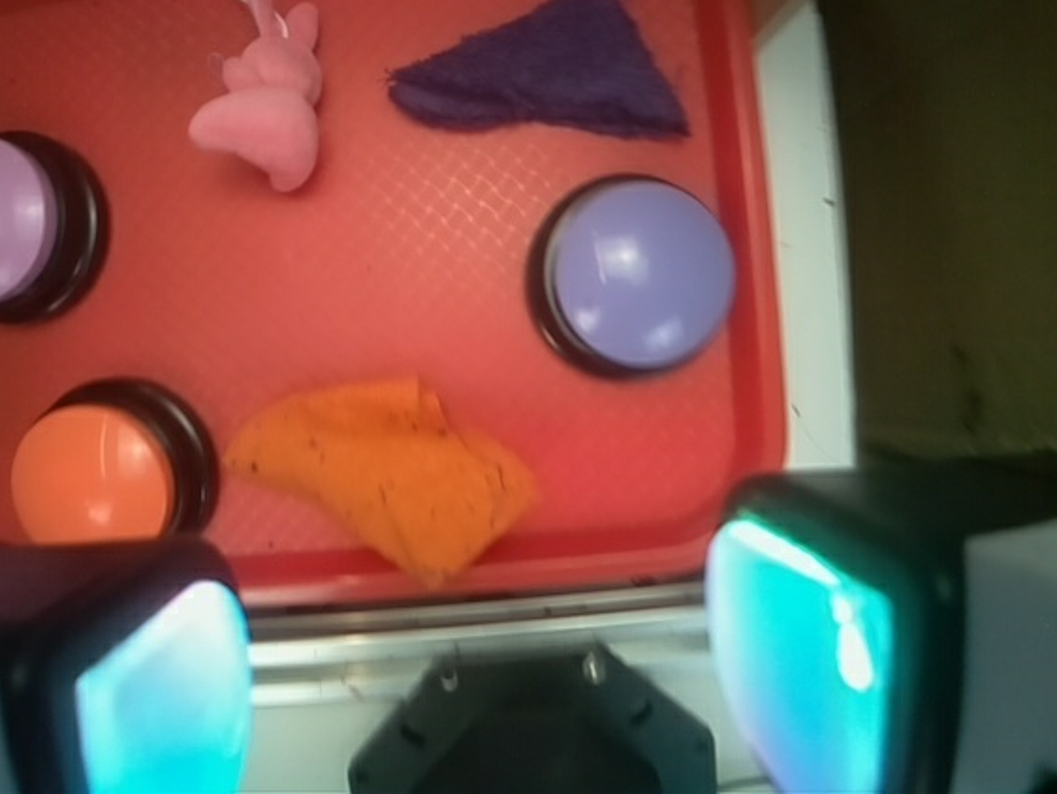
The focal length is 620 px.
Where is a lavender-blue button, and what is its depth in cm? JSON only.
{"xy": [636, 262], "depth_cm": 24.2}
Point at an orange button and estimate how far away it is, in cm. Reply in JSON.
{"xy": [93, 478], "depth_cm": 24.4}
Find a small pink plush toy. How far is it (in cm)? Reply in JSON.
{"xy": [266, 121], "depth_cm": 23.2}
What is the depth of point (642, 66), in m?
0.260
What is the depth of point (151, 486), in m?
0.247
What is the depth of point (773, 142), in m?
0.281
